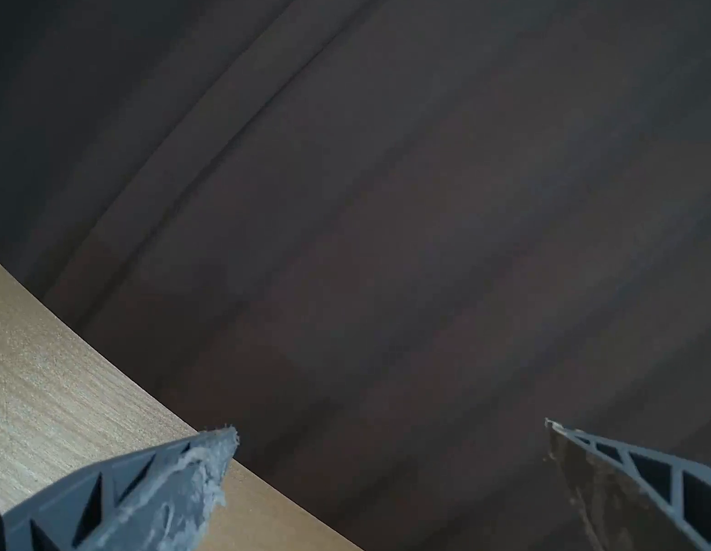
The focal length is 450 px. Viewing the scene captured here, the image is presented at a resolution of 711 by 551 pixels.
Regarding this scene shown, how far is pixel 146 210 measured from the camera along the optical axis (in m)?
0.72

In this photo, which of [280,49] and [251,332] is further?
[251,332]

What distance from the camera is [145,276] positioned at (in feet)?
2.50

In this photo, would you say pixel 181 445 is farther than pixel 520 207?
No

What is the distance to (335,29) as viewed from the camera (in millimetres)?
630

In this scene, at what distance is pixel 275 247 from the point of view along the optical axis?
741 mm

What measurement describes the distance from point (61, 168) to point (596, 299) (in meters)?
0.93

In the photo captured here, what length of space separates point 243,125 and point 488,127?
36.8 centimetres

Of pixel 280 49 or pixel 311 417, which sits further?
pixel 311 417

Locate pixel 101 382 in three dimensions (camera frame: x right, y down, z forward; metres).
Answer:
(-0.136, 0.055, 0.231)

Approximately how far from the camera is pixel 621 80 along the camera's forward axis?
64.1cm

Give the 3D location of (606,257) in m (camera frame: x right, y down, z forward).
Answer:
(0.437, -0.037, 0.731)

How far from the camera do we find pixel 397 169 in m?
0.69

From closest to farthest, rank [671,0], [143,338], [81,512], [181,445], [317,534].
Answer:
1. [81,512]
2. [181,445]
3. [317,534]
4. [671,0]
5. [143,338]

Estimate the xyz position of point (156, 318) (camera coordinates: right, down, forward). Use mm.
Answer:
(-352, 73, 789)

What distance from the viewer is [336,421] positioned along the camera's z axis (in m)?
0.85

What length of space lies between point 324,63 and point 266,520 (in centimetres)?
60.1

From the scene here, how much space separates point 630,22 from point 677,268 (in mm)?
430

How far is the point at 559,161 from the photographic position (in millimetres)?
684

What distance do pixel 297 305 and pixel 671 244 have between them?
2.213ft

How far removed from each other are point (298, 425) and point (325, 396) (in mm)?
89

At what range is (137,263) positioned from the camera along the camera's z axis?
2.480ft

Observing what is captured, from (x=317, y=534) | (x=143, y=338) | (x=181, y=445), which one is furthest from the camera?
(x=143, y=338)
